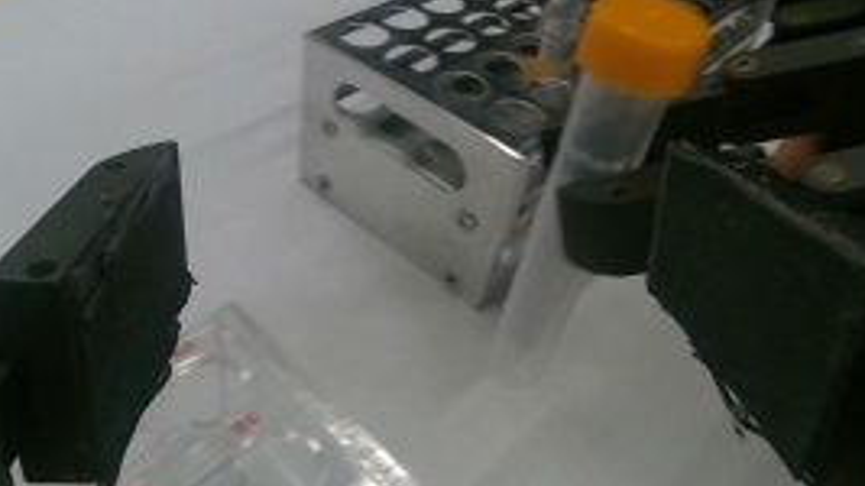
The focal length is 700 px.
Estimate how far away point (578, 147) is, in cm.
13.9
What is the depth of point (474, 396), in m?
0.23
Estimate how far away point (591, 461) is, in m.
0.22
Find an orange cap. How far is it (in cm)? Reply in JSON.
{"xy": [646, 40], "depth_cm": 11.7}
